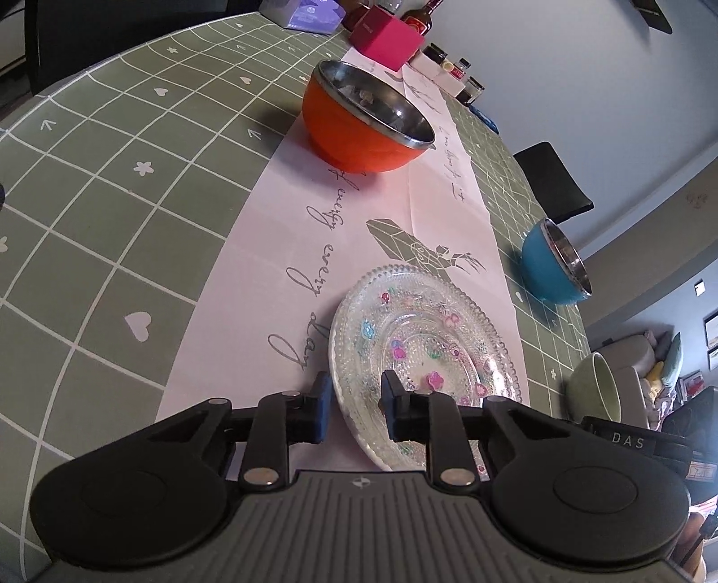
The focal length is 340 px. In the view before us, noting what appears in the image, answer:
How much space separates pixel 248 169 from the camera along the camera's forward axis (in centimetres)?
23.0

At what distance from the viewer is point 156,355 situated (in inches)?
5.33

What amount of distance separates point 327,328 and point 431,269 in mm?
134

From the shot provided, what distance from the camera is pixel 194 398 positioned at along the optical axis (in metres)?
0.137

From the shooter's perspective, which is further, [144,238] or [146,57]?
[146,57]

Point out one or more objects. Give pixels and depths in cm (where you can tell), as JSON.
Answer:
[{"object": "glass plate", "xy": [426, 340]}, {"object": "desk", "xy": [112, 215], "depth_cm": 14.9}]

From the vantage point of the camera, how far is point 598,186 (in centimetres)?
119.6

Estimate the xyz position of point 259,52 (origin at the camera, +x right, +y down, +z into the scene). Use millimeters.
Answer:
(-137, -336, 350)

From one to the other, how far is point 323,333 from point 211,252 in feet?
0.270

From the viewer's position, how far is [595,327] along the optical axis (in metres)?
2.222

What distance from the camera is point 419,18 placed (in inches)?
30.19

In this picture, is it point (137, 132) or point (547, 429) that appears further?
point (137, 132)

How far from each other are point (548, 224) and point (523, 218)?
0.186m

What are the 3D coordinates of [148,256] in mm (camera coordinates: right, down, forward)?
(-114, -23, 154)

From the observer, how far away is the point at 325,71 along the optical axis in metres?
0.251

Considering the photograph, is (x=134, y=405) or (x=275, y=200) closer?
(x=134, y=405)

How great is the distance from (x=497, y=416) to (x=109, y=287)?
17.6 cm

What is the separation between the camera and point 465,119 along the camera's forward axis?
820 mm
